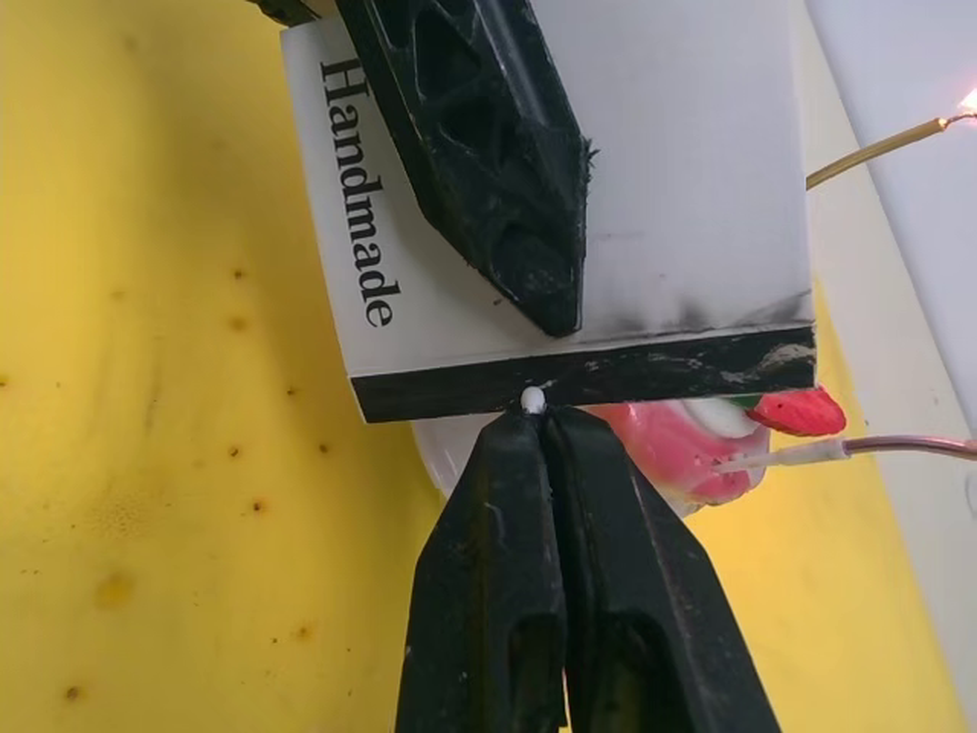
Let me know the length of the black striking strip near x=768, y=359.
about 8 centimeters
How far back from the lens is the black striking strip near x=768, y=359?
about 9 centimeters
